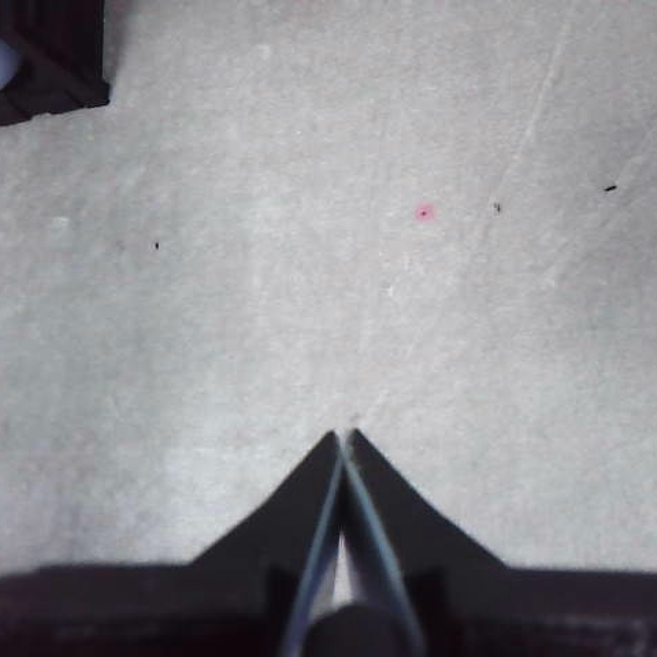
Prompt: Break down the path from the hand to the rack at 48,56 into its three gripper-frame parts.
Response: 6.5 inches left, then 3.5 inches up, then 10.4 inches forward

